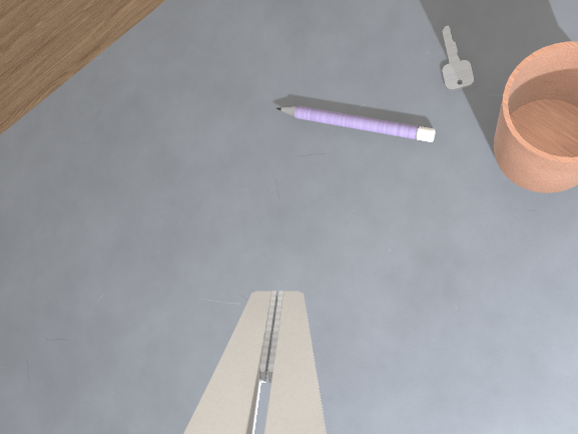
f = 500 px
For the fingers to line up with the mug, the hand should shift 18.3 cm to the right.
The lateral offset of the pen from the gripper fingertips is 4.1 cm to the right.
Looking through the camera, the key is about 38.0 cm away.
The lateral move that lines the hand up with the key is 11.1 cm to the right.
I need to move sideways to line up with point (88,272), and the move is 19.4 cm to the left.
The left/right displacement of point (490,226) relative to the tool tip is 13.1 cm to the right.
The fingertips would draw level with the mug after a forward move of 21.5 cm.
